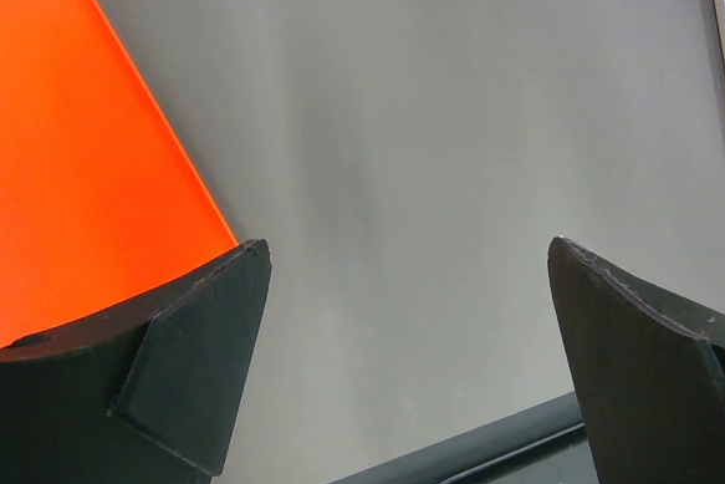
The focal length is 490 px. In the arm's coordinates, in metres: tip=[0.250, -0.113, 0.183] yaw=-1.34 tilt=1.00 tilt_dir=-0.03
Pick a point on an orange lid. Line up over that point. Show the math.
Orange lid: at (108, 213)
Where the gripper would land: (310, 239)
Offset right in the picture: about -0.112 m
Offset up in the picture: about 0.015 m
Picture right, in the arm's axes = (cos(yaw), sin(yaw)) = (cos(-1.34), sin(-1.34)) = (0.229, -0.973)
Picture up, in the arm's axes = (-sin(yaw), cos(yaw)) = (0.973, 0.229)
Move = offset right * picture right + offset up * picture up = -0.112 * (0.229, -0.973) + 0.015 * (0.973, 0.229) = (-0.011, 0.112) m
Goal = tip + move = (0.250, -0.113) + (-0.011, 0.112) = (0.239, -0.001) m
Length of the move = sqrt((-0.011)^2 + 0.112^2) = 0.113 m
Already lined up (within 0.02 m)? 0.113 >= 0.02, so no
